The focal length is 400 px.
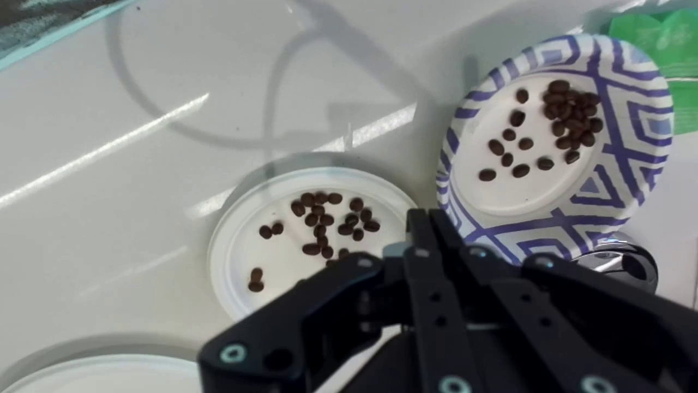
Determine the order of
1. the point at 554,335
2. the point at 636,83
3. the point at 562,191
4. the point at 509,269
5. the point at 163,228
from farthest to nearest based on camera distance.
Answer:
the point at 562,191
the point at 163,228
the point at 636,83
the point at 509,269
the point at 554,335

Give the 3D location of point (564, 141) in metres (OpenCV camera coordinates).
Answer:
(0.138, -0.037, 0.260)

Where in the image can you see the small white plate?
(295, 273)

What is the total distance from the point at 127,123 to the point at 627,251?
0.353 m

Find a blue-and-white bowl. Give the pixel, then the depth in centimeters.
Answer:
(644,164), 24.5 centimeters

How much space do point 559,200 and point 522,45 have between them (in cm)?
11.4

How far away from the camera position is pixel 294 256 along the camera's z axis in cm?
27.6

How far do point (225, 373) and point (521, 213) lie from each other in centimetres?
25.5

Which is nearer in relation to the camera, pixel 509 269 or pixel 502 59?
pixel 509 269

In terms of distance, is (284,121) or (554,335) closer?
(554,335)

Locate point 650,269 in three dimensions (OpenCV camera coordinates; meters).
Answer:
(0.235, 0.056, 0.315)

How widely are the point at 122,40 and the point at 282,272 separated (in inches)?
6.60

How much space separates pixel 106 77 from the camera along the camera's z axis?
209 millimetres

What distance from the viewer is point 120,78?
21.0 centimetres

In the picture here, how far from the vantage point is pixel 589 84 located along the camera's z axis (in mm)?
237

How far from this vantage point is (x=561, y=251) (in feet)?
0.884

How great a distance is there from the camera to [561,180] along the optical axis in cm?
27.6

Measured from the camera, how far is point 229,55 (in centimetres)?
21.2

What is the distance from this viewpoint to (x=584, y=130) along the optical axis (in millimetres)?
260
